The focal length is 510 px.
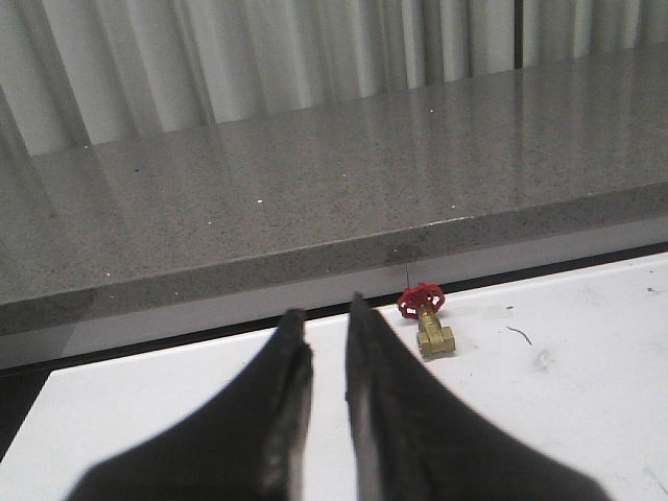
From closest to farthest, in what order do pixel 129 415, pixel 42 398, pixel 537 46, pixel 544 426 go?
pixel 544 426 → pixel 129 415 → pixel 42 398 → pixel 537 46

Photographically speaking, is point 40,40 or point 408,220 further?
point 40,40

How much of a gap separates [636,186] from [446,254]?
214 millimetres

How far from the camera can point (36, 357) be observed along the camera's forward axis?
1.937 ft

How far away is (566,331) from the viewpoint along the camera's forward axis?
511 mm

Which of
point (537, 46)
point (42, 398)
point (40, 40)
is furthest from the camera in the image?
point (537, 46)

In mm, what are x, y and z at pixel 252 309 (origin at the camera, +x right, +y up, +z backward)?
(-95, -94, -588)

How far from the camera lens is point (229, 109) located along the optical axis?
1.120 m

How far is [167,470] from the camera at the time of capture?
5.9 cm

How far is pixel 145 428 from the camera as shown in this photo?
19.16 inches

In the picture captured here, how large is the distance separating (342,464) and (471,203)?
12.34 inches

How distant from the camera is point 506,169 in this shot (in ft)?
2.135

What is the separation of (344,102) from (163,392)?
0.768m

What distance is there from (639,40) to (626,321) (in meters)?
0.922

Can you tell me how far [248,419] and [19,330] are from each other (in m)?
0.604

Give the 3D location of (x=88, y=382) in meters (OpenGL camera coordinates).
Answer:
(-0.268, -0.168, -0.560)

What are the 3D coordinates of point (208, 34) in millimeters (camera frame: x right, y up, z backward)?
(-257, 390, -1045)

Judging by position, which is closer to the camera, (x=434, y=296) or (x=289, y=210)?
(x=434, y=296)

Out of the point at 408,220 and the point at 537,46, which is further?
the point at 537,46

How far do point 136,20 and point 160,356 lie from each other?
728mm

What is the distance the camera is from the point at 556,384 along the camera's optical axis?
0.455 m

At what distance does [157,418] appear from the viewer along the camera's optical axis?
1.629ft

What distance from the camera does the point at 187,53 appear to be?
1.092 meters
